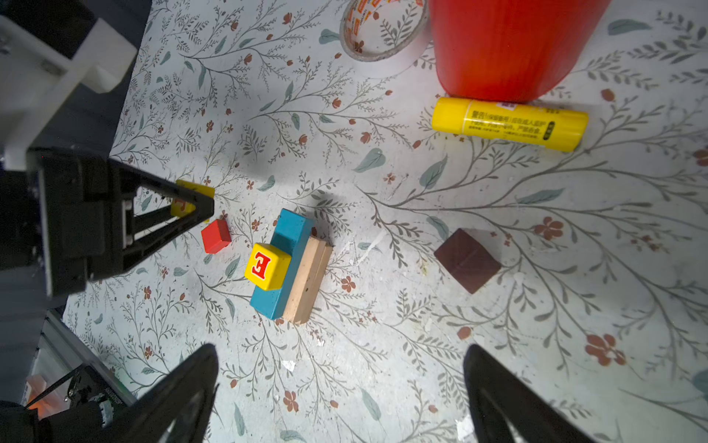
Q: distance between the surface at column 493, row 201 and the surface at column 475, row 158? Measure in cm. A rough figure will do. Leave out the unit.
4
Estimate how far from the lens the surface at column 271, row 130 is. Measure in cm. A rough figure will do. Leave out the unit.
31
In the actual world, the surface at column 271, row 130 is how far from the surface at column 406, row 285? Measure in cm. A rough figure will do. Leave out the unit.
23
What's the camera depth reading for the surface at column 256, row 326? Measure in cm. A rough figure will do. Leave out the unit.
28
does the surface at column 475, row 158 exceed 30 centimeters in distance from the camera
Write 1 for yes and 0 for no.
0
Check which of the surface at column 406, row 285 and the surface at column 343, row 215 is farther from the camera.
surface at column 343, row 215
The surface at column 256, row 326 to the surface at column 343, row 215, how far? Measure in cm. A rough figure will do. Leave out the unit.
15
